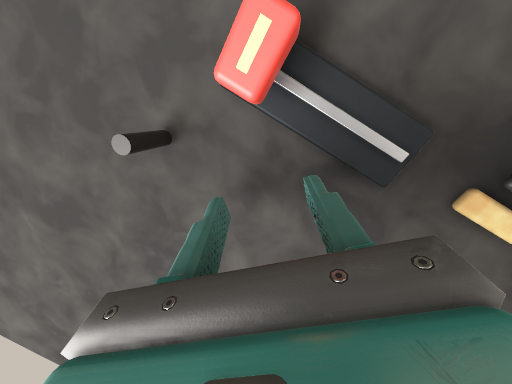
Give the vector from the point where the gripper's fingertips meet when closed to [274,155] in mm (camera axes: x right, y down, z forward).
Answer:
(8, -35, 16)

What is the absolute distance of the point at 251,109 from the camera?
0.159m

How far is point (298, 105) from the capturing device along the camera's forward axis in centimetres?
14.6

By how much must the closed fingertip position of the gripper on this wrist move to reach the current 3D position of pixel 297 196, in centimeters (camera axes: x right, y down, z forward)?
(2.9, -0.1, 2.5)

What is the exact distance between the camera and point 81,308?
0.895 ft

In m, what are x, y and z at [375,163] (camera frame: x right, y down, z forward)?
(0.089, -0.021, 0.152)

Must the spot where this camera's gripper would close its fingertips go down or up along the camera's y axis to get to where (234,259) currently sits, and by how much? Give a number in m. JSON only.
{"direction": "down", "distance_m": 0.065}

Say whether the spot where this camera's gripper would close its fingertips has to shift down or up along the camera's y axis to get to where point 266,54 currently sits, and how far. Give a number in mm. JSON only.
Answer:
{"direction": "up", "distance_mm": 70}

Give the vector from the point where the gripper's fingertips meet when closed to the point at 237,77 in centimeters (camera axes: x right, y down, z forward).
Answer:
(-1.6, -6.2, -5.1)

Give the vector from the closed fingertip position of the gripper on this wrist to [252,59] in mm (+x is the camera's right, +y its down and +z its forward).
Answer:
(-8, -68, -54)

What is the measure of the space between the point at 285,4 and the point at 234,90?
4.2 centimetres

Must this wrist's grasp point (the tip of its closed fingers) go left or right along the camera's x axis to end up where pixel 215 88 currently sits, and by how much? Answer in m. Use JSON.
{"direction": "left", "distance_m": 0.038}

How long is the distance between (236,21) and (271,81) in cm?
3.0

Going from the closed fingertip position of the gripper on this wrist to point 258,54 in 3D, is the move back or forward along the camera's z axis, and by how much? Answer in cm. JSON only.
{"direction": "back", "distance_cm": 5.5}

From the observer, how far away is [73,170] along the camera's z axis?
0.201 m

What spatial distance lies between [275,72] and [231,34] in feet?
0.088

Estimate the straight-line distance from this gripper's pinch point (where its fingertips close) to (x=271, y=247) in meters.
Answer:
0.068

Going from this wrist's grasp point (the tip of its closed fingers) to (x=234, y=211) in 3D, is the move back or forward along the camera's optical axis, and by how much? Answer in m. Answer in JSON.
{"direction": "forward", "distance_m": 0.038}

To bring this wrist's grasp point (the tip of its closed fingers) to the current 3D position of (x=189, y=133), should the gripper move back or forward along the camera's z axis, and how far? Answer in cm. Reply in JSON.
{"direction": "forward", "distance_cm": 1.9}

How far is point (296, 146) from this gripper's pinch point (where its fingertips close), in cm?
5.0
